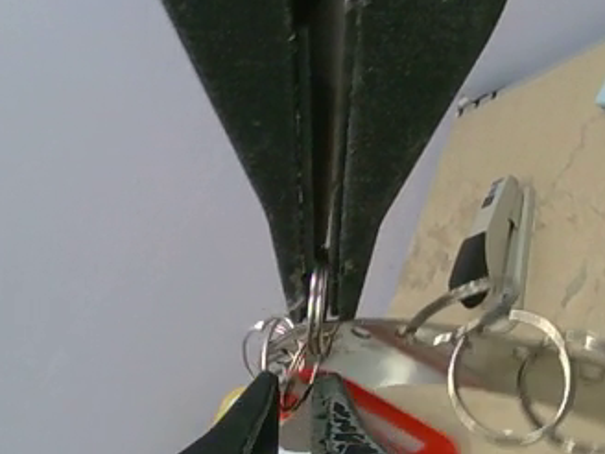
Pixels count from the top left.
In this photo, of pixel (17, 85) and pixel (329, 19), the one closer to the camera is pixel (329, 19).
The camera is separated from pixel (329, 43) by 12.1 cm.
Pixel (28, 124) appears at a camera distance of 64.8 cm.
